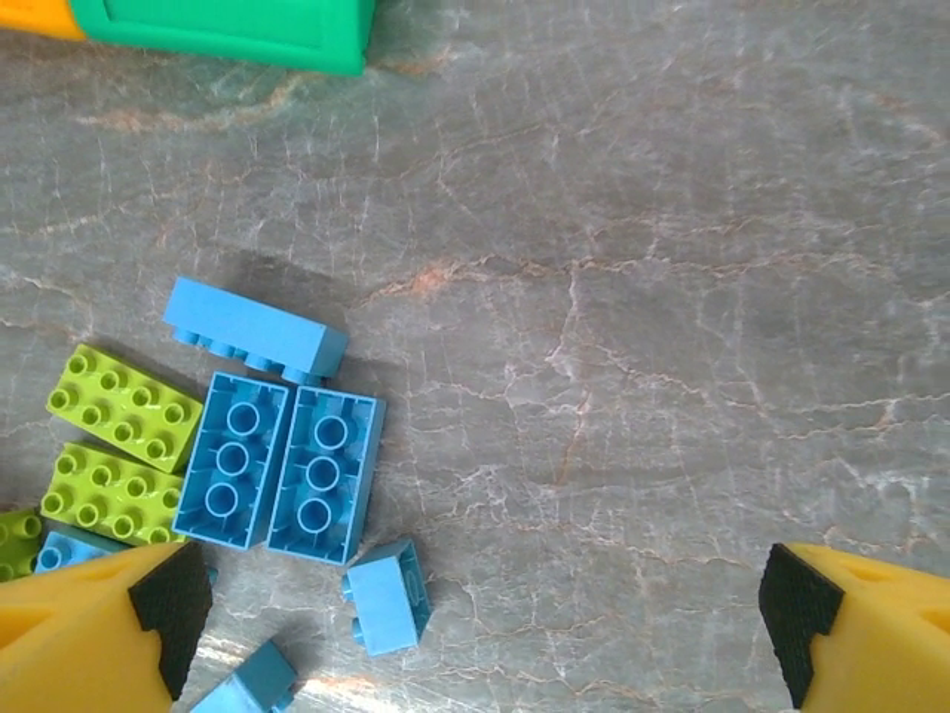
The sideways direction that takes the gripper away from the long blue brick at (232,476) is right.
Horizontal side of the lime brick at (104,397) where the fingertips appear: right
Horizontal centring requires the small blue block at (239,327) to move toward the right.
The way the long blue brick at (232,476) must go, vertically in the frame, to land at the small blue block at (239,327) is up.
